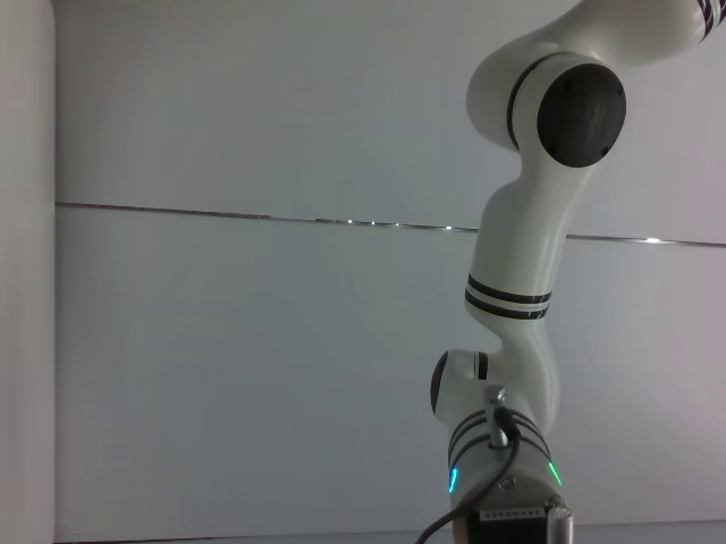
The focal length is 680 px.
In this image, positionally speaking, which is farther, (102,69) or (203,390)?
(203,390)

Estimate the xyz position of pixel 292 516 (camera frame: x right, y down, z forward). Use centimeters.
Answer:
(-9.7, 30.3, 86.6)

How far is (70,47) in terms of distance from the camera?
69.9cm

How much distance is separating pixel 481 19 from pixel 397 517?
2.012ft

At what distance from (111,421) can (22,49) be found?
42.3cm

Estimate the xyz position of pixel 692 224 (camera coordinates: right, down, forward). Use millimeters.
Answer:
(401, -61, 863)

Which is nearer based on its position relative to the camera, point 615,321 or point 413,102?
point 413,102

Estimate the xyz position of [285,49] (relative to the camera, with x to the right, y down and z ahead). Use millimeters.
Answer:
(-90, -239, 734)

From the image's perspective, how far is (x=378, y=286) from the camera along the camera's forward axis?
0.82 m

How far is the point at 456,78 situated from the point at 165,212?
0.36 meters

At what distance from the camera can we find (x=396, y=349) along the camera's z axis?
83.8cm

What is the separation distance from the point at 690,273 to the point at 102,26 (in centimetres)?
74.1

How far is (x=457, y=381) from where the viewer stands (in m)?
0.57

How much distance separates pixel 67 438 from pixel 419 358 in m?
0.42

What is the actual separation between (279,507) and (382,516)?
0.437 feet

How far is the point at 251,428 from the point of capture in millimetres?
832

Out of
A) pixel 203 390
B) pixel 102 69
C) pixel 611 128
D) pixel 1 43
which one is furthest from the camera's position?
pixel 203 390

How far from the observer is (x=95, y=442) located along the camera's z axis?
806mm

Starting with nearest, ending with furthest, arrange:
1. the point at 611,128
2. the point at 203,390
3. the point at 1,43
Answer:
the point at 611,128 < the point at 1,43 < the point at 203,390

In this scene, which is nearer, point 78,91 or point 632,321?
point 78,91

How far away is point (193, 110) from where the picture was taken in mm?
735

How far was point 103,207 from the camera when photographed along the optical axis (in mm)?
749

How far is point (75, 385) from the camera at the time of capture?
0.79 m
